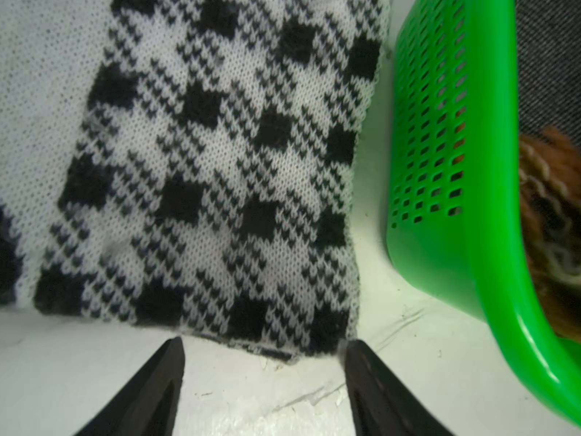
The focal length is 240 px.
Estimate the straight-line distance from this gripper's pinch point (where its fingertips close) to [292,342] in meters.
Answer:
0.015

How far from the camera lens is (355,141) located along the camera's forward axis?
0.442 feet

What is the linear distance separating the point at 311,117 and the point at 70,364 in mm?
176

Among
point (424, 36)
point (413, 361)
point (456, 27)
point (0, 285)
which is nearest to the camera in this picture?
point (0, 285)

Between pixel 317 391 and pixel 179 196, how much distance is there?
137 mm

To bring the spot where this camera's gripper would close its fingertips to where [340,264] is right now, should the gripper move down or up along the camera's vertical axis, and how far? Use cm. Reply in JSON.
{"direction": "up", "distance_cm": 2.9}

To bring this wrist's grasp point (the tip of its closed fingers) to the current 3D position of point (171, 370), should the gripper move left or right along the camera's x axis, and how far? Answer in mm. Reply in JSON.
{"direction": "left", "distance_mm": 33}

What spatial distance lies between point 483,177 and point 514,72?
0.133 feet

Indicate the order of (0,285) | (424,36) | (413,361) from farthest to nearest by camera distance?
1. (413,361)
2. (424,36)
3. (0,285)

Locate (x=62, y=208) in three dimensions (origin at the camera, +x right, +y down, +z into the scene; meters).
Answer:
(-0.094, -0.004, 0.092)

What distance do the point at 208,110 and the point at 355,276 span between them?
102 mm

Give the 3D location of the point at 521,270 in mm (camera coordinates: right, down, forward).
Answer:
(76, 16, 88)

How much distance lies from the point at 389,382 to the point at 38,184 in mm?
144

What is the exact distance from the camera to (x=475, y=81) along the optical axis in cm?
10.3

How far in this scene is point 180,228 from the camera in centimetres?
10.3

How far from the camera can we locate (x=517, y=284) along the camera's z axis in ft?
0.287

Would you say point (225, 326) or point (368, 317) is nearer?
point (225, 326)

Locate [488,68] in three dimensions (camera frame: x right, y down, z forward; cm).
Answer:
(7.5, -5.4, 9.9)

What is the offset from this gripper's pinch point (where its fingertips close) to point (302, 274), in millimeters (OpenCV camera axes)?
(13, -25, 16)

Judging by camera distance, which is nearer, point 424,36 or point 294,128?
point 294,128

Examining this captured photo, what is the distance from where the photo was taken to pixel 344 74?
132mm

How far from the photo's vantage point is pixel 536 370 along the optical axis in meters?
0.088

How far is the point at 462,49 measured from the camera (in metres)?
0.116

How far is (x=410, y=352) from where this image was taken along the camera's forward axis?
174 millimetres

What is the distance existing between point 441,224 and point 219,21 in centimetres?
14.0

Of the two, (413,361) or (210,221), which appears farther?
(413,361)

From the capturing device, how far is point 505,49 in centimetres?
9.9
